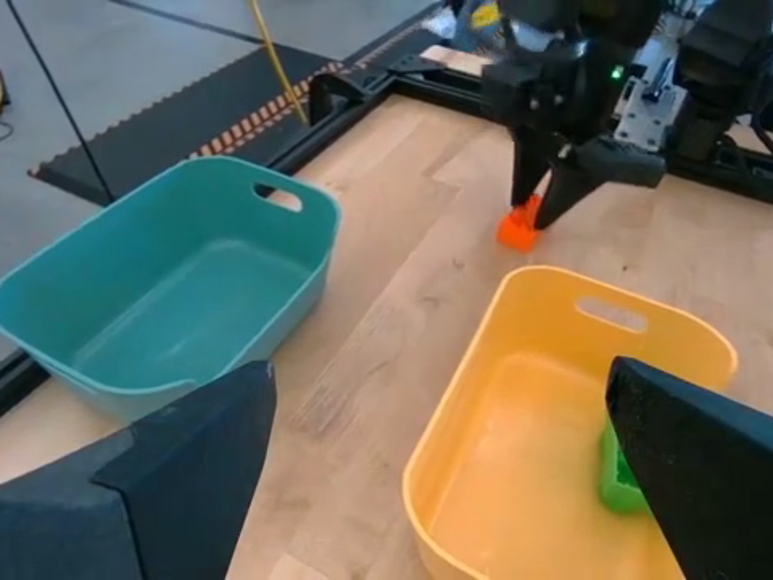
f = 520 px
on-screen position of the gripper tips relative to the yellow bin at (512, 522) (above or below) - above
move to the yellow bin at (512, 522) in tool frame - right by 5.9 cm, down by 17.3 cm and forward by 14.3 cm
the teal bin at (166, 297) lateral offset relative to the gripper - left by 18.9 cm
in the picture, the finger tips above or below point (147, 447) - above
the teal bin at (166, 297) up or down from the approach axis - down
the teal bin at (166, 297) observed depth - 40.8 cm
